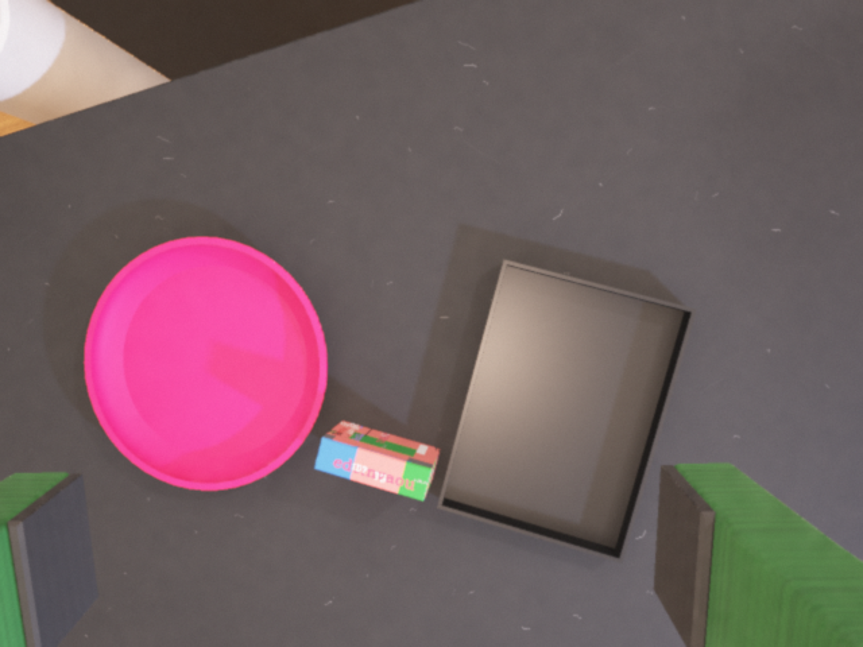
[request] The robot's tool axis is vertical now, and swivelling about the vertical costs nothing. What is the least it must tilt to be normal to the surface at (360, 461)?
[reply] 0°
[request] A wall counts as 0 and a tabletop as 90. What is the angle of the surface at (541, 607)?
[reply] 90°
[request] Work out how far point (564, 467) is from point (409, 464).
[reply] 10 cm
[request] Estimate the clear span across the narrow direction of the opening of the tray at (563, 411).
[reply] 11 cm
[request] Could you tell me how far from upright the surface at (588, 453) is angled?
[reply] 90°
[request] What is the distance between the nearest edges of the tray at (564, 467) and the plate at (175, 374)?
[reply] 9 cm
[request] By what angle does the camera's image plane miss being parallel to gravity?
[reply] 83°
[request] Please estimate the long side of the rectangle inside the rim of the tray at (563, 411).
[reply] 15 cm
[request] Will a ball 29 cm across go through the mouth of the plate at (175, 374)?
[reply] no
